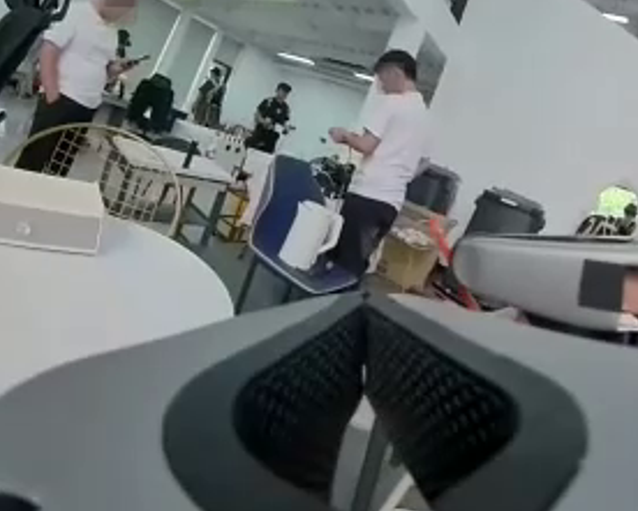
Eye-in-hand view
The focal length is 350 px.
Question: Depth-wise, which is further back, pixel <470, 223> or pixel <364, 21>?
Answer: pixel <364, 21>

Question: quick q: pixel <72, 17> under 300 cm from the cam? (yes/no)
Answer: yes

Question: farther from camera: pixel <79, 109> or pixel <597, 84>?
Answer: pixel <597, 84>

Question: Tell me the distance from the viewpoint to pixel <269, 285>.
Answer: 234 cm

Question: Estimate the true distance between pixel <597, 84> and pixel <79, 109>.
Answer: 439 cm

